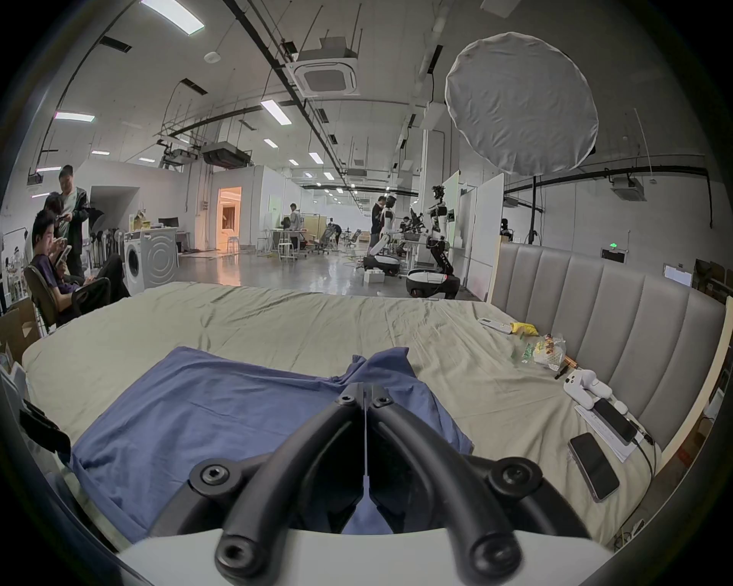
When you look at this picture and think about how far things are from the camera, which would you say is nearer, the spot at pixel (192, 417) or the spot at pixel (505, 398)?
The spot at pixel (192, 417)
What distance separates the spot at pixel (338, 354) from the camera?
Roughly 540 mm
Checking: how far is the spot at pixel (479, 256) from my camera right now?
Roughly 2936 mm
dist the spot at pixel (479, 256) to the spot at pixel (527, 246)?
Roughly 2364 mm
What depth does the camera see the spot at pixel (306, 259) at?
Roughly 5560 mm
Please tell me the depth of the spot at pixel (527, 246) as seen from the camera.
Roughly 797 mm
does the spot at pixel (315, 332) sit further than 270 mm away from the lens
Yes
